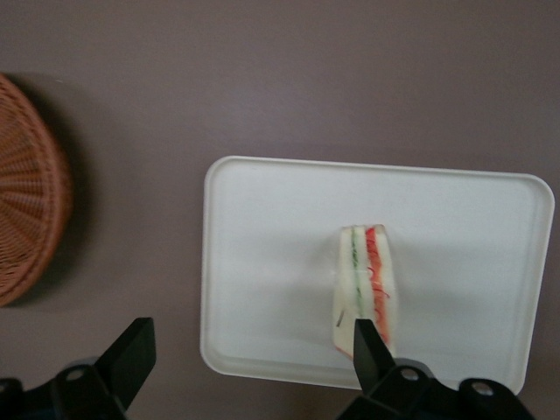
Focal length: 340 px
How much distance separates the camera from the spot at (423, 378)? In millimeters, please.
101 mm

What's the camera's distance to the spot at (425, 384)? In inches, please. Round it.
4 in

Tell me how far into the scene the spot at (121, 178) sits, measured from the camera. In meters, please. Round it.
0.41 m

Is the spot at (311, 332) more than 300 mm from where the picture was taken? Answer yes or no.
yes

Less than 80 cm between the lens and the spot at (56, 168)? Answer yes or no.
yes

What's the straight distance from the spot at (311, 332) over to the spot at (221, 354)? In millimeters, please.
116 mm

